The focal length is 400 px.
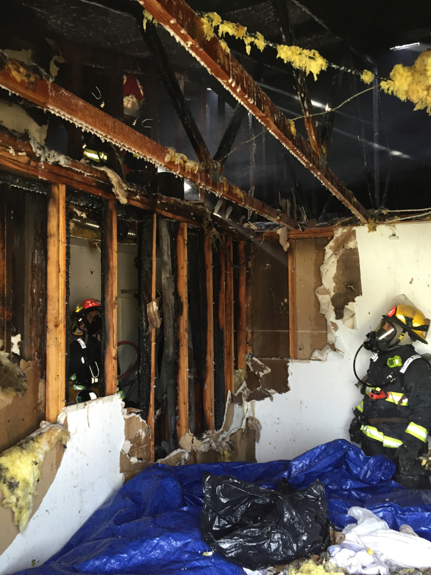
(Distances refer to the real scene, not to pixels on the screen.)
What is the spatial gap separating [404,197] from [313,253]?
148 centimetres

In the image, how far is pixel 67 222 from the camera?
90.0 inches

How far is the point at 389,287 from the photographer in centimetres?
389

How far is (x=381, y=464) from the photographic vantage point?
300 centimetres

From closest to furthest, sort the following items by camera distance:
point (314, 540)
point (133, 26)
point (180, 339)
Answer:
point (314, 540), point (133, 26), point (180, 339)

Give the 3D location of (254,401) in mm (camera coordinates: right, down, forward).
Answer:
(437, 1284, 4473)

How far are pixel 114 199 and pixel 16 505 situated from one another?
70.5 inches

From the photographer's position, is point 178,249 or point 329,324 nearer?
point 178,249

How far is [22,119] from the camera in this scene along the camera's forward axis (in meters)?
2.10

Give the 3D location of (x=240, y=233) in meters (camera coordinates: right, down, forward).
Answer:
(0.27, -0.59, 4.32)

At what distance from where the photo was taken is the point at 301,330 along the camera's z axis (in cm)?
426

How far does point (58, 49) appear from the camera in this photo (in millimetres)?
2379

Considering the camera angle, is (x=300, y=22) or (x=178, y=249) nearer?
(x=300, y=22)

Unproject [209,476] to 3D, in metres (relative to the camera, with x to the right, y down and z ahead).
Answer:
(-0.04, 1.09, 2.29)

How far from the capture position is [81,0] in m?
2.14

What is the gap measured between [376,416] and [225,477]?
1707 millimetres

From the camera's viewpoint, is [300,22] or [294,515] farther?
[300,22]

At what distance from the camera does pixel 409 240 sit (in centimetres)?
385

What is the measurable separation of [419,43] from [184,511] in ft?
11.4

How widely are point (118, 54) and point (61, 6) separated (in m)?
0.62

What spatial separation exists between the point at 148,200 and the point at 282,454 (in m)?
3.06

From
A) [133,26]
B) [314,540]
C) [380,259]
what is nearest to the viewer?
[314,540]

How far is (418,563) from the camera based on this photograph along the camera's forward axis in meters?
2.07
